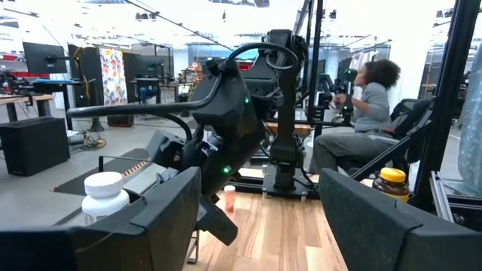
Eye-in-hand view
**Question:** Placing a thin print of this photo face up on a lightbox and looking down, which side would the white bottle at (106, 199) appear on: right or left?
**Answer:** left

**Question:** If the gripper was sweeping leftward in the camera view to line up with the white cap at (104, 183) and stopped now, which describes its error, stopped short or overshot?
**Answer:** stopped short

